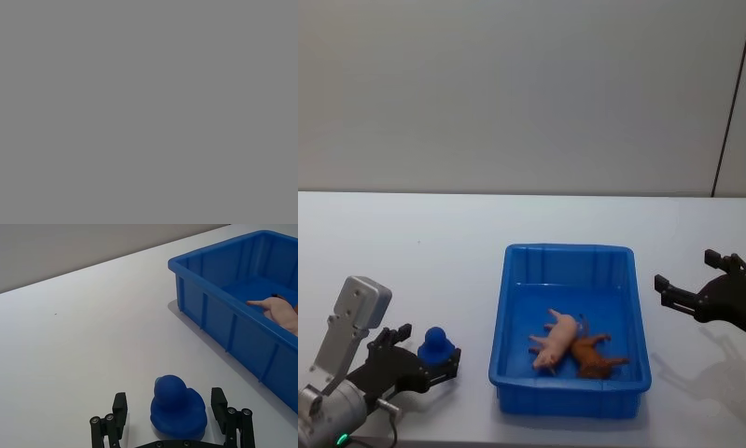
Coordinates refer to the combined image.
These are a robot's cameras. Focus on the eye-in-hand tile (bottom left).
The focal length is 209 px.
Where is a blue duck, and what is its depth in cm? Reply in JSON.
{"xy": [177, 410], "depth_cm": 15.8}
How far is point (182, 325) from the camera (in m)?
0.28
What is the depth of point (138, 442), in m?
0.17
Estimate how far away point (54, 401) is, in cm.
20.6
